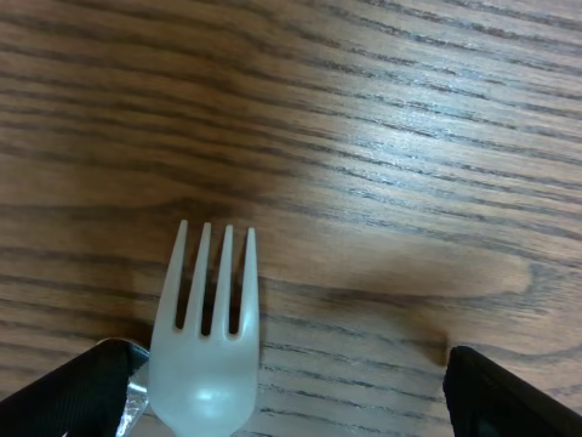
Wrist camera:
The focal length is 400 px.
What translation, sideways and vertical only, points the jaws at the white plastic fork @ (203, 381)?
1.9 cm to the left, 0.2 cm down.
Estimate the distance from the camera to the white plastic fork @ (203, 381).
9.1 cm.
